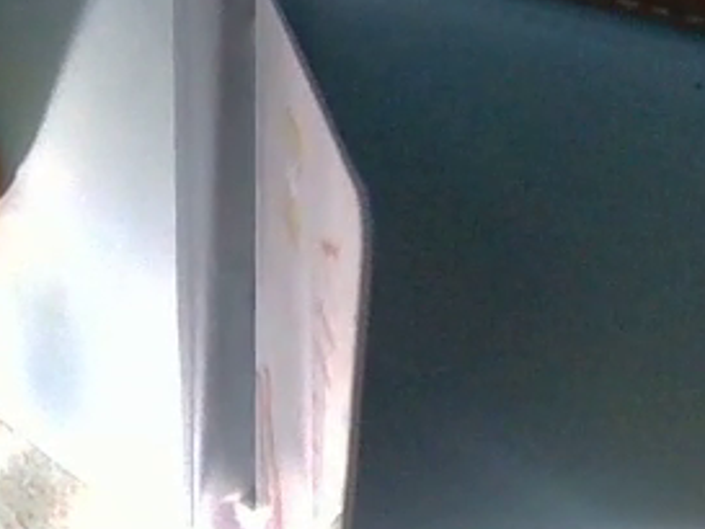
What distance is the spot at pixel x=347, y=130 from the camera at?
About 10.8 centimetres.
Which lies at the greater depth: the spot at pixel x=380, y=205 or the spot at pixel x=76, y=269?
The spot at pixel x=76, y=269.
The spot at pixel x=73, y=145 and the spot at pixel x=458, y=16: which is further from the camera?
The spot at pixel x=73, y=145.
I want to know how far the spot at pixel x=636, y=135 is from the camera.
About 8.7 centimetres.
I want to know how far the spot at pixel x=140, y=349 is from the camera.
About 14.2 centimetres.
